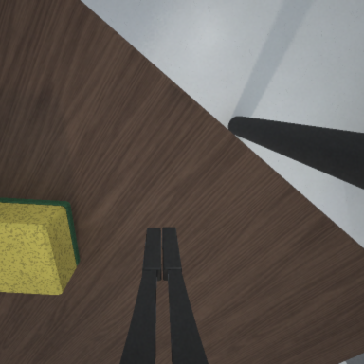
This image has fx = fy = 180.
Between point (104,261) and point (320,328), which is further from where the shot was taken?
Options: point (320,328) | point (104,261)
point (320,328)
Between point (156,358) and point (217,209), which is further from where the shot was taken?
Options: point (217,209) | point (156,358)
point (156,358)
Between point (284,294) and point (131,181), which is further from where the shot was taken?
Options: point (284,294) | point (131,181)
point (284,294)
What's the range from the camera to point (358,178)?
Options: 54.6 cm | 32.7 cm
32.7 cm
How much is the distance from point (156,358) to point (217,209)?
Options: 22.0 cm | 98.0 cm | 206.9 cm | 46.4 cm
22.0 cm
Any idea how far point (358,178) is from point (104,261)?
Options: 40.1 cm | 60.4 cm
40.1 cm
